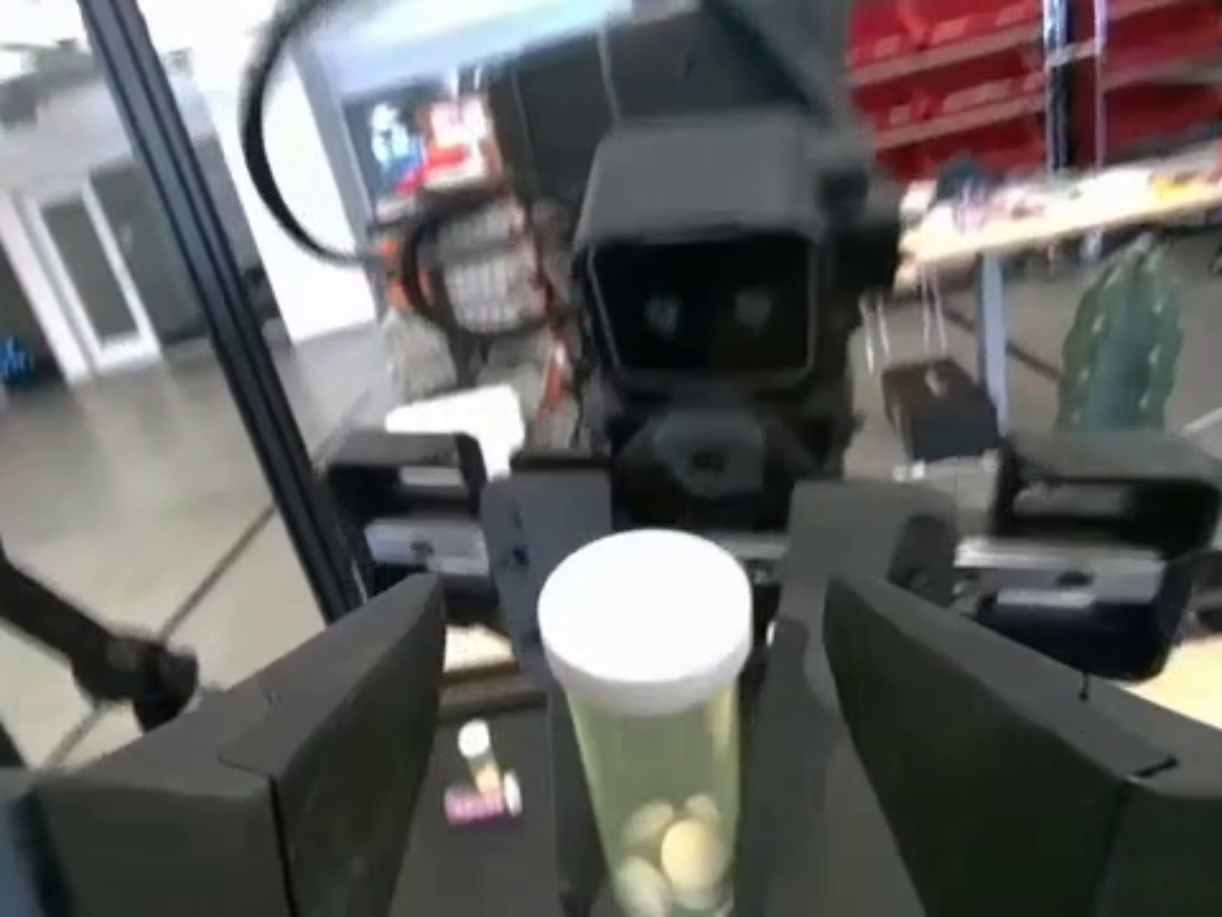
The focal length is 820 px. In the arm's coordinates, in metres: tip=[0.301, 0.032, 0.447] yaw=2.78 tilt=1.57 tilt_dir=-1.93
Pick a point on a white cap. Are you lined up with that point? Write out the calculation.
White cap: at (647, 594)
Where the gripper would land if lowered straight down: (634, 609)
Gap right in the picture ~ 0.002 m
Gap up in the picture ~ 0.003 m
Picture right, in the arm's axes = (cos(yaw), sin(yaw)) = (cos(2.78), sin(2.78)) = (-0.935, 0.354)
Picture up, in the arm's axes = (-sin(yaw), cos(yaw)) = (-0.354, -0.935)
Move = gap right * picture right + gap up * picture up = 0.002 * (-0.935, 0.354) + 0.003 * (-0.354, -0.935) = (-0.003, -0.002) m
Goal = tip + move = (0.301, 0.032) + (-0.003, -0.002) = (0.298, 0.030) m
Length of the move = sqrt((-0.003)**2 + (-0.002)**2) = 0.004 m
Lined up (within 0.02 m)? 0.004 < 0.02, so yes
